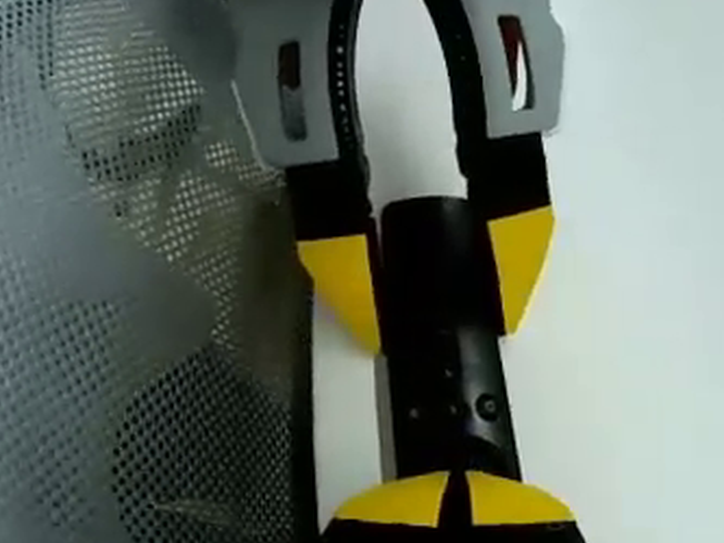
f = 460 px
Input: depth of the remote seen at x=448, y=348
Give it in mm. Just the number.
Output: 148
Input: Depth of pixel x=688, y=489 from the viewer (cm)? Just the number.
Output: 11.7
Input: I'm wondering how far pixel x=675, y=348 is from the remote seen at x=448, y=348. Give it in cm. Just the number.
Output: 9.0
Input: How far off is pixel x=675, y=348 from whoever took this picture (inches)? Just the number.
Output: 5.7
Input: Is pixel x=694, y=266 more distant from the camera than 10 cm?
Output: yes
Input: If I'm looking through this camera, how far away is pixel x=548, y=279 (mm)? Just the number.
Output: 170
